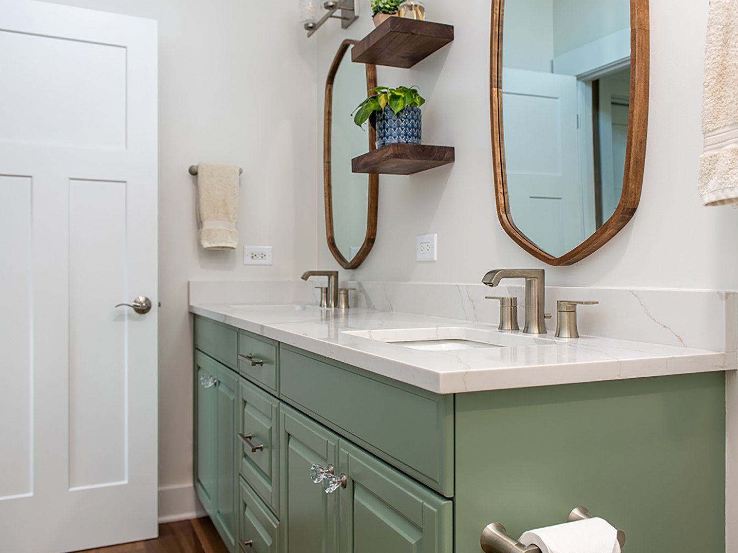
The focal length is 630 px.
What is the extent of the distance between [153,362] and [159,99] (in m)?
1.10

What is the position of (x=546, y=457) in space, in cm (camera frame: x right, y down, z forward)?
(26, 27, 94)

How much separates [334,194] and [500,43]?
123 cm

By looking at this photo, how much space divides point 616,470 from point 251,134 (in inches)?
89.8

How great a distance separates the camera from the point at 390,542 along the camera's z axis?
39.8 inches

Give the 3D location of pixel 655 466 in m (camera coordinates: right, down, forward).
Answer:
(0.47, 0.31, 1.02)

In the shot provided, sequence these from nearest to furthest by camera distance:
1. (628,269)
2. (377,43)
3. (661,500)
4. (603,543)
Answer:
(603,543) → (661,500) → (628,269) → (377,43)

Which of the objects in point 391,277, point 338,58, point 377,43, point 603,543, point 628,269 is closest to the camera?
point 603,543

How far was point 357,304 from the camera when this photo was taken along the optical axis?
249 centimetres

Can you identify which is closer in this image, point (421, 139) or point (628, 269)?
point (628, 269)

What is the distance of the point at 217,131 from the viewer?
2.80m

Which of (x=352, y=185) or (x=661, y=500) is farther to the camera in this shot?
(x=352, y=185)

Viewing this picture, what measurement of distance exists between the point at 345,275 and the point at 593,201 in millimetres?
1458

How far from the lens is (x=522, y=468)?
0.92 metres

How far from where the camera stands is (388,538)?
102 centimetres

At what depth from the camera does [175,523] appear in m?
2.66

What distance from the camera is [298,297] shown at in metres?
2.93

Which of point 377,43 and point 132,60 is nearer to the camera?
point 377,43

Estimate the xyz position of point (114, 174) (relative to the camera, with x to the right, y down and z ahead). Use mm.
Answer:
(-960, -386, 2418)

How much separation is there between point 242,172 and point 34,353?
110 centimetres

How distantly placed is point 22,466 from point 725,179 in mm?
2382

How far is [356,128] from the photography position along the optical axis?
248cm

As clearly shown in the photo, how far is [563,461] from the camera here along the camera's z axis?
0.95 m
